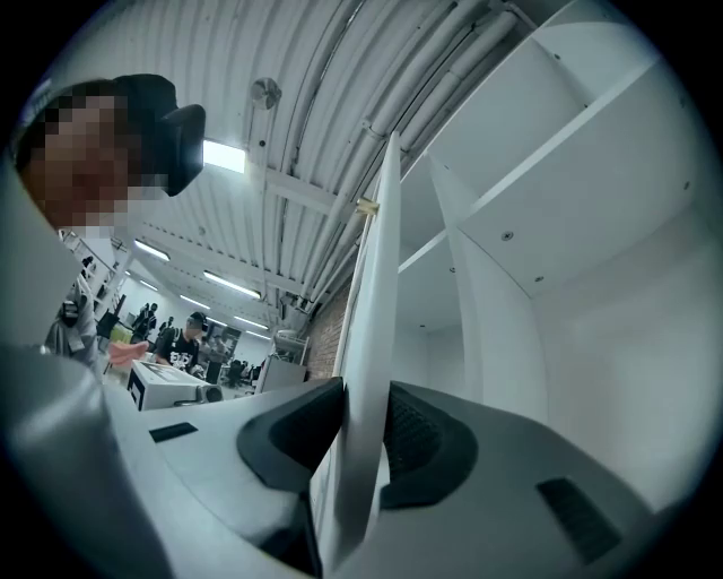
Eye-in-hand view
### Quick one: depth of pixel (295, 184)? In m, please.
around 1.342 m

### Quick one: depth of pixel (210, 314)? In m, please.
around 3.657 m

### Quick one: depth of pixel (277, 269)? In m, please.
around 2.806 m

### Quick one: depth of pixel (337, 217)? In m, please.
around 1.298 m

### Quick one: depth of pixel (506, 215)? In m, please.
around 0.151 m

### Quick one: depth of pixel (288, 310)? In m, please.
around 3.575 m

